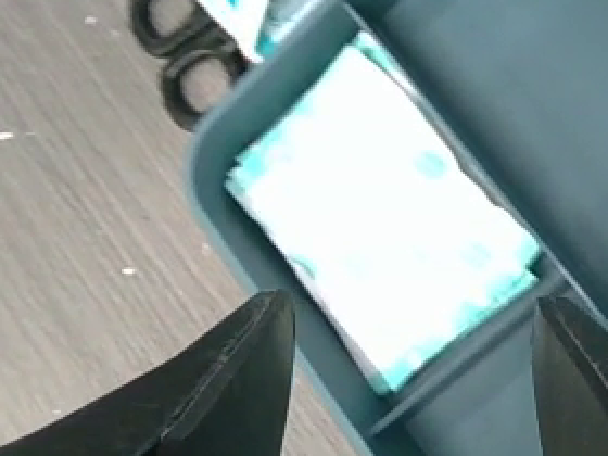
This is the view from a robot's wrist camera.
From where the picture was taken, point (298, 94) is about 28 cm away.
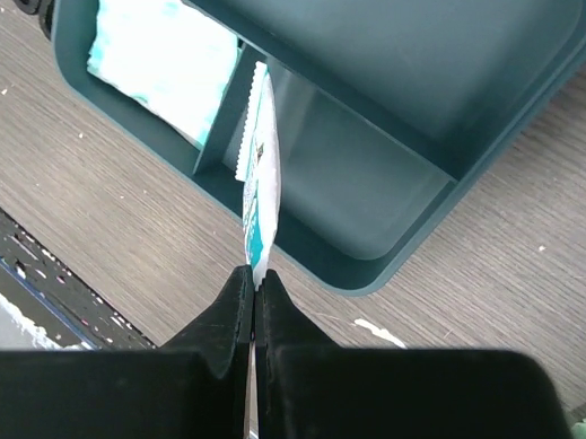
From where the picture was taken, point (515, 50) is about 17 cm away.
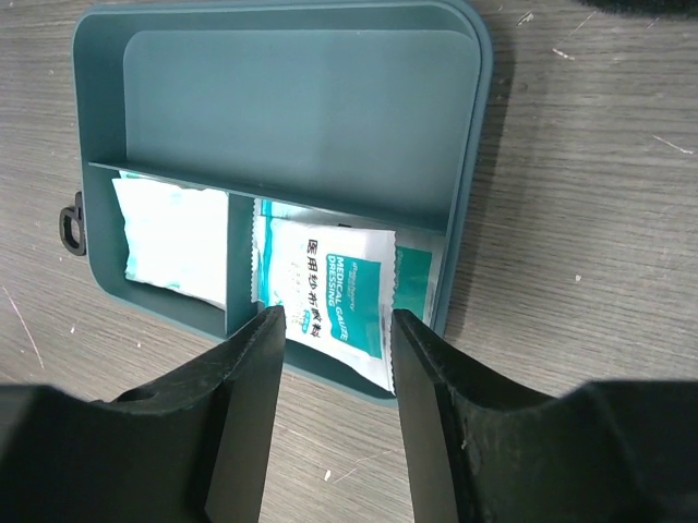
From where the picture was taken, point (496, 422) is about 5 cm away.
